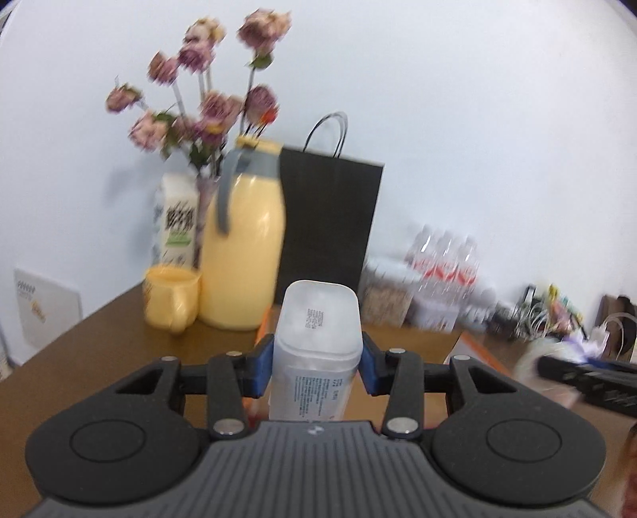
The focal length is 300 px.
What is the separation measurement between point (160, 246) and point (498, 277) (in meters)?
0.86

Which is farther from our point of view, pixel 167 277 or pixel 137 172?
pixel 137 172

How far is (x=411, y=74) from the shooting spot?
61.6 centimetres

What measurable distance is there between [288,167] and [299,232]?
0.13m

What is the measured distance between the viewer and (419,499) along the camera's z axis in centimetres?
3.7

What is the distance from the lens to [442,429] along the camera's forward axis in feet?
0.18

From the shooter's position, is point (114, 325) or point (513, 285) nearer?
point (114, 325)

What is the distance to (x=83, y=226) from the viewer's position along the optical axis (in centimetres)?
68.5

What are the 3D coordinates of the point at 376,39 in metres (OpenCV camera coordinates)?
(0.154, -0.585, 0.593)

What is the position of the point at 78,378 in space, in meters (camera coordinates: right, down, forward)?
(-0.285, 0.134, 0.252)

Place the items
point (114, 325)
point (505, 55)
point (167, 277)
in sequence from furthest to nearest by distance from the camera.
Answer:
point (505, 55) > point (167, 277) > point (114, 325)

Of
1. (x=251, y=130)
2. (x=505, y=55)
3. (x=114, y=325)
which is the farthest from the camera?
(x=505, y=55)

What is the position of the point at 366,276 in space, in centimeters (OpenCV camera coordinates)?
(10.3, 2.1, 62.1)

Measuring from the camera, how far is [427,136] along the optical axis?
2.154ft

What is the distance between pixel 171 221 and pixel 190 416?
0.37 m

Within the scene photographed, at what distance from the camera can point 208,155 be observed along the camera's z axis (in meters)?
0.54

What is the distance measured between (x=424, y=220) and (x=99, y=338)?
0.73m

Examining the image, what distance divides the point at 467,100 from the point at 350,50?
13.14 inches

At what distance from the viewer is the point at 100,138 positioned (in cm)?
63.1

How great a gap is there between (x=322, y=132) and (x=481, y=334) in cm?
64.2

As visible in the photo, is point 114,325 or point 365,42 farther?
point 365,42

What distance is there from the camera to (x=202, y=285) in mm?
476

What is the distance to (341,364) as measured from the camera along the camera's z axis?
0.389 ft
